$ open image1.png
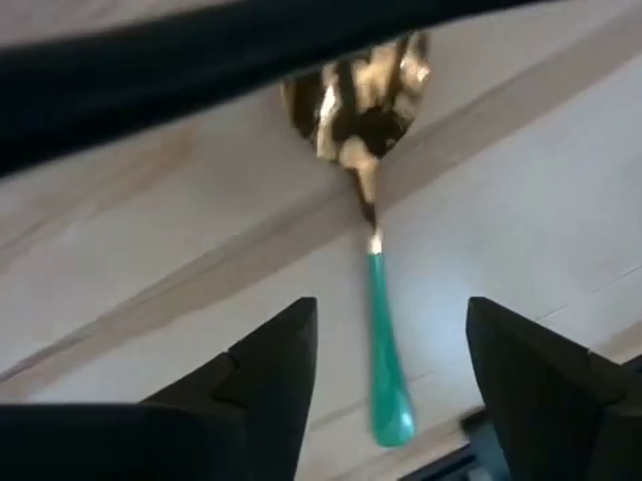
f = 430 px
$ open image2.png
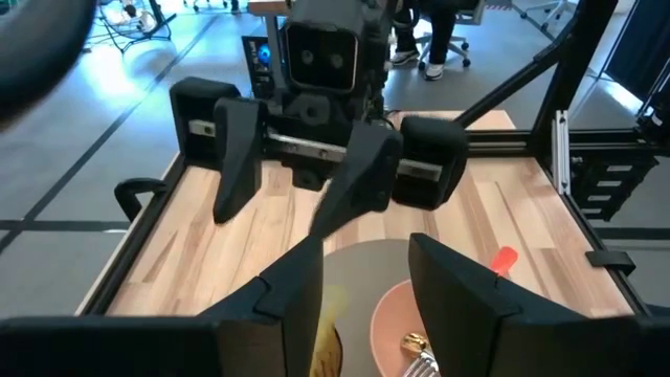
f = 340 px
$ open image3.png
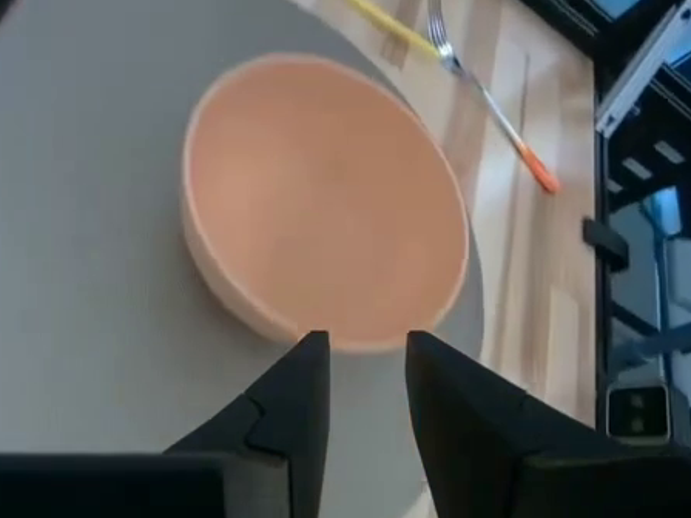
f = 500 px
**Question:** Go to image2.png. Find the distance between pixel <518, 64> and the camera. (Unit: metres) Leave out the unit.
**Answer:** 2.929

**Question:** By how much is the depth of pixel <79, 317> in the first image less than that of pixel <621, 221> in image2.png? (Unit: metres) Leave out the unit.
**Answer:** 1.539

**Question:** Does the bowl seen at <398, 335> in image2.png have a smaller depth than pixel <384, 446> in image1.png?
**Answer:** No

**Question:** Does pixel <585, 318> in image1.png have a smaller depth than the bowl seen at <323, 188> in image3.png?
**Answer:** Yes

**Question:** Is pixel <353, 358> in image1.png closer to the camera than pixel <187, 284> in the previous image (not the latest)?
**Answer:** Yes

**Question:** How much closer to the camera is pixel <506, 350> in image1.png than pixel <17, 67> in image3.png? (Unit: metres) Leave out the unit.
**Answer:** 0.168

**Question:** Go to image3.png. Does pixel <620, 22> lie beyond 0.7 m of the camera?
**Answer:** No

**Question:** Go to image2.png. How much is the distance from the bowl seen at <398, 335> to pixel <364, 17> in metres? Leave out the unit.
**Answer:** 0.352

